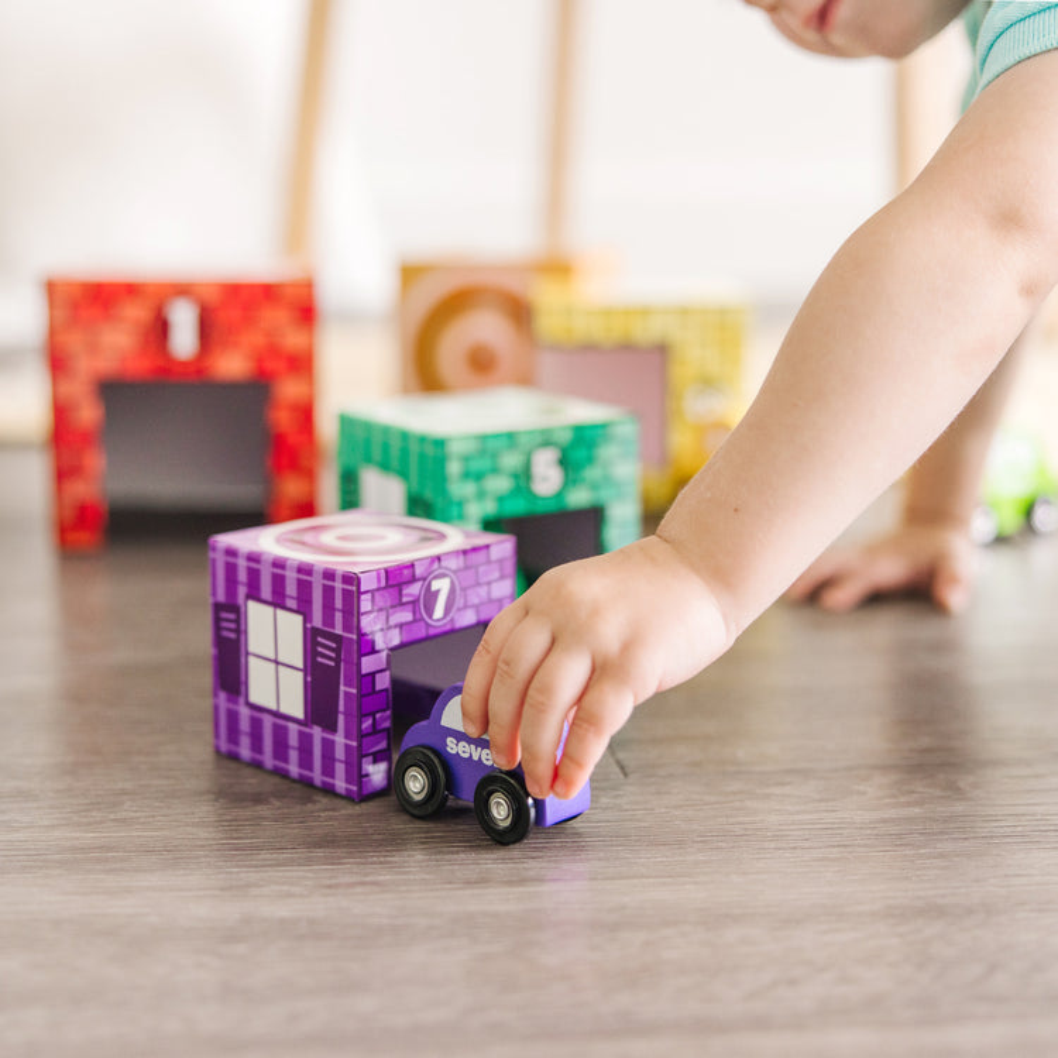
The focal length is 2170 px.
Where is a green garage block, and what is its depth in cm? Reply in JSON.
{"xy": [498, 469], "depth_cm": 74.9}
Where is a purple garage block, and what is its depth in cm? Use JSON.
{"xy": [336, 632], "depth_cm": 62.5}
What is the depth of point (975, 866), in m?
0.586
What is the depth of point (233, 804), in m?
0.626
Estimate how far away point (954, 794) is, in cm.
63.4
